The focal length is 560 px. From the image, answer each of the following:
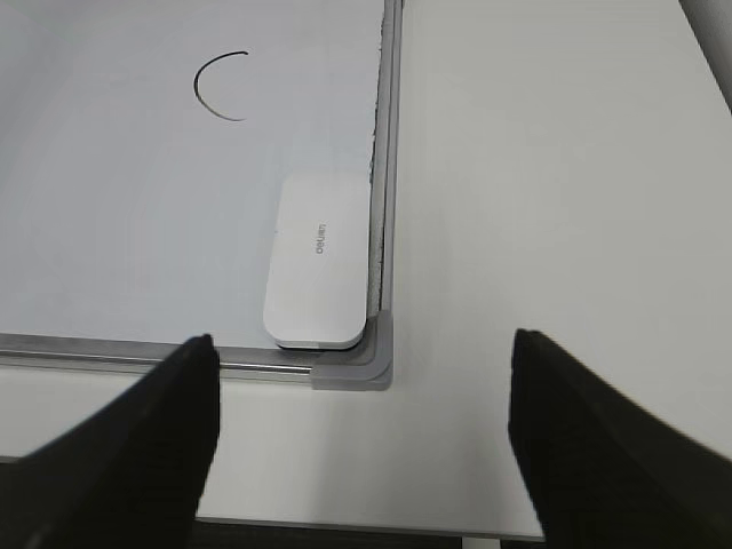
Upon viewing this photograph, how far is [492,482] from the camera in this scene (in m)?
0.312

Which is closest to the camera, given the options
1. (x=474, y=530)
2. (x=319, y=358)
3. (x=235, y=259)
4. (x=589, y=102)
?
(x=474, y=530)

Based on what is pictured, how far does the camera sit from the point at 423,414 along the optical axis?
0.332m

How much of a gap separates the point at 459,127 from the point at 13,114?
1.207 feet

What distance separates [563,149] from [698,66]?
174mm

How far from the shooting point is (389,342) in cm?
34.3

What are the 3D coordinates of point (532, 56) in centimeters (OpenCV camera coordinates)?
(15.0, -18.1, 51.8)

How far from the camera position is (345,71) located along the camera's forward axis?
0.496 meters

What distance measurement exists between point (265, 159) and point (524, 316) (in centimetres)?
22.6

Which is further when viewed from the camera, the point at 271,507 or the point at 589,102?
the point at 589,102

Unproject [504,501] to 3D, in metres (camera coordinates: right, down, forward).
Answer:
(0.074, 0.134, 0.306)

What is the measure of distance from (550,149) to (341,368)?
25.2cm

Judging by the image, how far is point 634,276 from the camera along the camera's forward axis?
38.5 centimetres

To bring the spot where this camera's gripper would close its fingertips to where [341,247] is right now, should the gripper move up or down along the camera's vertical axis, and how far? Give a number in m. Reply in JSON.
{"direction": "up", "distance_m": 0.029}

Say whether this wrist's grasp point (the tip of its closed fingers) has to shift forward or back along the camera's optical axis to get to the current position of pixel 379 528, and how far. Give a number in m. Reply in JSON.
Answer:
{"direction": "forward", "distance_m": 0.179}

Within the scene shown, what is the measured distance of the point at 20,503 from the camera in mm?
64

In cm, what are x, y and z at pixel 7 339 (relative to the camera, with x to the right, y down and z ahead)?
(-22.4, 5.3, 35.0)

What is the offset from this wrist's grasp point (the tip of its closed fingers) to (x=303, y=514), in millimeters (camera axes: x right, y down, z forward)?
(-34, 114, 182)

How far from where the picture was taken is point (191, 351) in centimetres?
10.7

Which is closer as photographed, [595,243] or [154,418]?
[154,418]

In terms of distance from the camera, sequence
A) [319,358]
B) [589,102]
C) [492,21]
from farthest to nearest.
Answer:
1. [492,21]
2. [589,102]
3. [319,358]

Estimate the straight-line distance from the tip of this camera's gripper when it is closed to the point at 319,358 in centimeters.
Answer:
22.1

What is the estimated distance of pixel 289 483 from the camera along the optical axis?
31.1cm

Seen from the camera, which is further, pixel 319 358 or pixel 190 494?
pixel 319 358

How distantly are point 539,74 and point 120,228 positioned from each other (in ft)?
1.220

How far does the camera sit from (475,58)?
0.516 m

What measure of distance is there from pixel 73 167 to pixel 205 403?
389 millimetres
